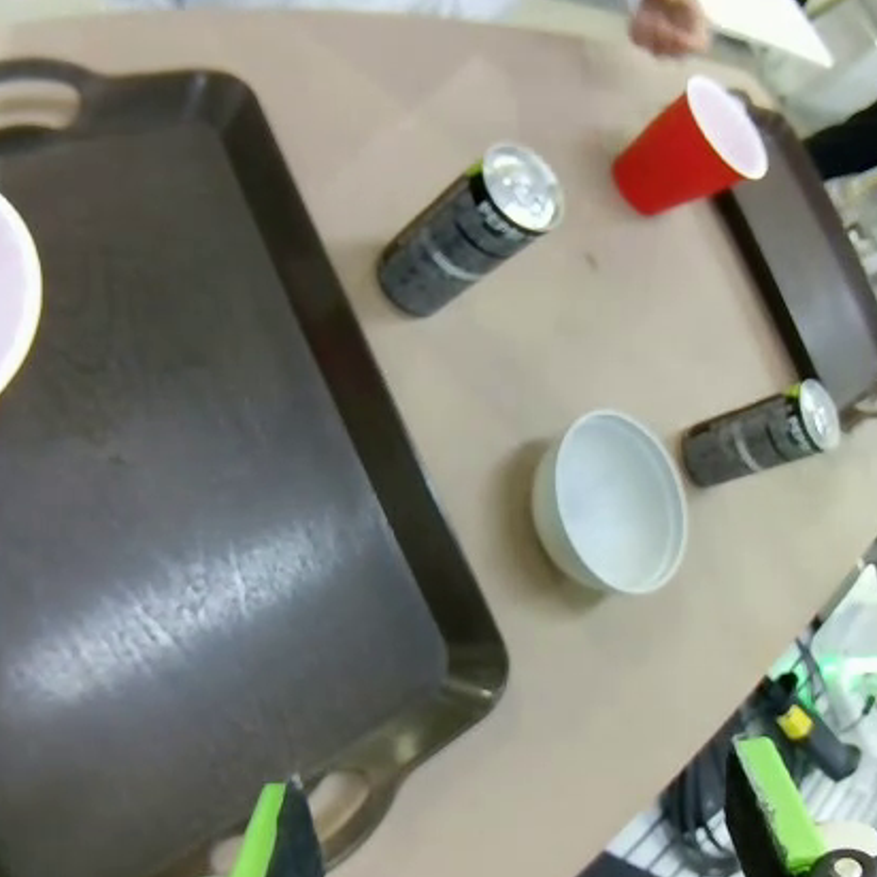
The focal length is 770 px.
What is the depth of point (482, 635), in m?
0.40
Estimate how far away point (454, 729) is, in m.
0.37
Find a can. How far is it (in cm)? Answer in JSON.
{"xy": [505, 203], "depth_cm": 35.8}
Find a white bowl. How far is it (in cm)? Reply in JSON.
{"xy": [607, 503], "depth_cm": 50.4}
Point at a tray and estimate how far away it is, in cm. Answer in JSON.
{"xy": [188, 588], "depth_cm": 32.8}
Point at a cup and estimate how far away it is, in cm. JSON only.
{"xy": [703, 145], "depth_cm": 54.2}
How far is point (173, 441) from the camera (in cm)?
34.0
